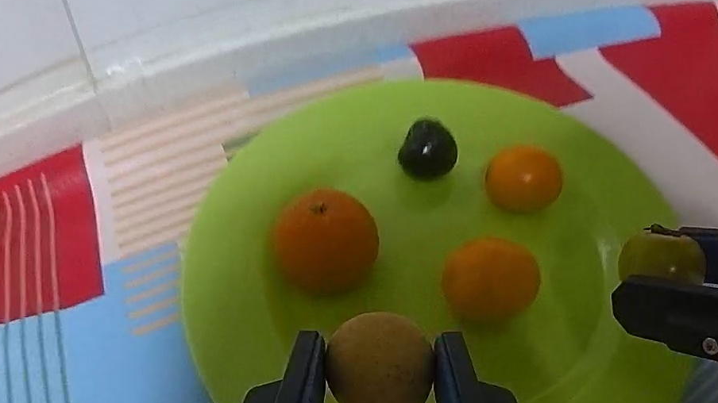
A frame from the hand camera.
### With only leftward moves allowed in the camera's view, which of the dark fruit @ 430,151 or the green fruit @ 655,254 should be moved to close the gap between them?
the green fruit

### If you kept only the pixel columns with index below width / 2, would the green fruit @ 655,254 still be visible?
no

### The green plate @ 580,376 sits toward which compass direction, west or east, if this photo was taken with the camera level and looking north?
east

